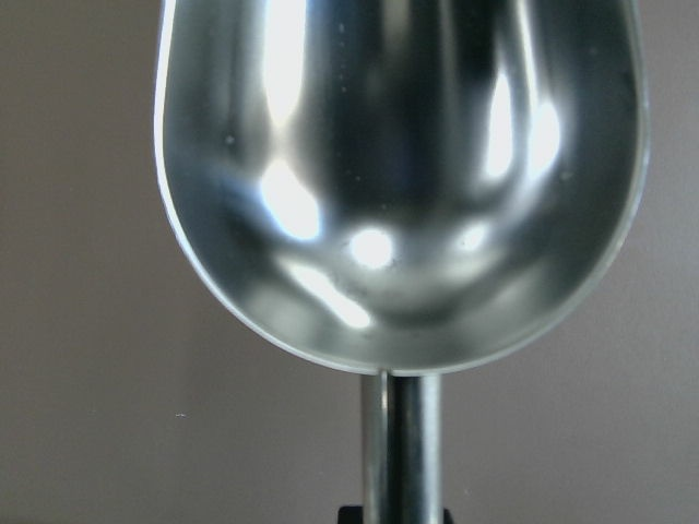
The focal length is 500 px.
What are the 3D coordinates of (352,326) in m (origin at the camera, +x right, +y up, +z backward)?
(0.000, -0.018, -0.139)

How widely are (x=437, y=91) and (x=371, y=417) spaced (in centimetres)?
9.6

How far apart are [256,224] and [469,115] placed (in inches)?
2.83

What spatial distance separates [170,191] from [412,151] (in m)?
0.071

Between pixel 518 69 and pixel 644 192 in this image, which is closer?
pixel 518 69

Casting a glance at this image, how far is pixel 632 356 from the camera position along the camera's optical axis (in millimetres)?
323

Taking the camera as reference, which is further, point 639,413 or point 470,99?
point 639,413

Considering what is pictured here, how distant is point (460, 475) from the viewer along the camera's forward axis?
1.073ft

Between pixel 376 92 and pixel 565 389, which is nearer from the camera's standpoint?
pixel 376 92

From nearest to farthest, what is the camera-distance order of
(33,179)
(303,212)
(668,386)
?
(303,212), (33,179), (668,386)

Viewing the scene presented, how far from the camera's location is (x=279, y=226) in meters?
0.141

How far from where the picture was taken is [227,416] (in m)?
0.320

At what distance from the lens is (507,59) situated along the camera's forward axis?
0.497 ft

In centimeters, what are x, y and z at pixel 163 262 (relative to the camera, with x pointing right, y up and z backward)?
(-11.5, -0.1, -31.1)

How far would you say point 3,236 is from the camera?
12.08 inches

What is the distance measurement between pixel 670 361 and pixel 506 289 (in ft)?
0.790

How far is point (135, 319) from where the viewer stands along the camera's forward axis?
0.313m

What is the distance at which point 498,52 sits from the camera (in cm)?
15.2

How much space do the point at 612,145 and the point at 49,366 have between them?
0.328 metres

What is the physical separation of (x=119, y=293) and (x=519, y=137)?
0.843 ft

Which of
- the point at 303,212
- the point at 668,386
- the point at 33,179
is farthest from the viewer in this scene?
the point at 668,386

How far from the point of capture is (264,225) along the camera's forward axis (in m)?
0.140

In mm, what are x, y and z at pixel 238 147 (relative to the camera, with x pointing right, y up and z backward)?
(-32, 32, -145)
